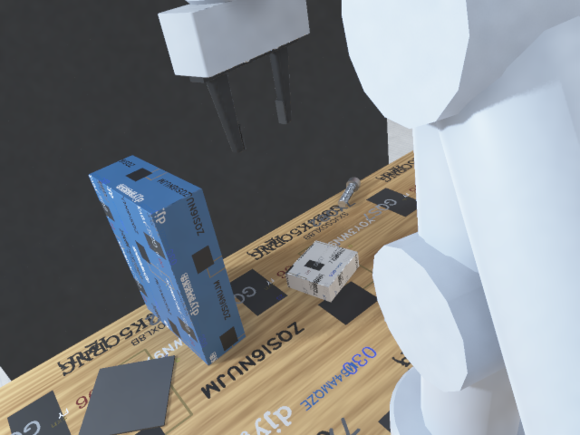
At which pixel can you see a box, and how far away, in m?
[171,253], 0.474 m

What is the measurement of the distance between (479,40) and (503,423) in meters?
0.312

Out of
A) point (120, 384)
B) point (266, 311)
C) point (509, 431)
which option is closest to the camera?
point (509, 431)

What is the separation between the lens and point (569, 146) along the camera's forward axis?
0.664ft

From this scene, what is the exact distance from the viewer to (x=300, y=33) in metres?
0.366

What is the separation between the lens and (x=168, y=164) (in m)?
0.964

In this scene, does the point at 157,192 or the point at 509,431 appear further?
the point at 157,192

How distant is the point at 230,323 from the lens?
567mm

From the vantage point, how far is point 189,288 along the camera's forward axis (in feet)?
1.658

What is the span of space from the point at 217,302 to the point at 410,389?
0.770ft

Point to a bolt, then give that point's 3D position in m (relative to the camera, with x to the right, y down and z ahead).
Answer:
(350, 190), at (0.109, -0.049, 0.829)

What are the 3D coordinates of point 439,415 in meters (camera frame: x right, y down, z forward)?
(0.126, 0.167, 0.385)

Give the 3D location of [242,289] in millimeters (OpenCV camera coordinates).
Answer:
(-70, 107, 675)

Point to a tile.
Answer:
(129, 398)

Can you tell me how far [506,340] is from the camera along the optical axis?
24.0cm

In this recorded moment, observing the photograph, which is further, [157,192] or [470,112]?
[157,192]

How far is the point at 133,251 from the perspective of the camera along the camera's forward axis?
1.860ft

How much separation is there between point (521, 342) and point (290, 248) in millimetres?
526

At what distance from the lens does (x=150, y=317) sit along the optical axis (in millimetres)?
655

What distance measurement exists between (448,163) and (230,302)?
36.6 cm
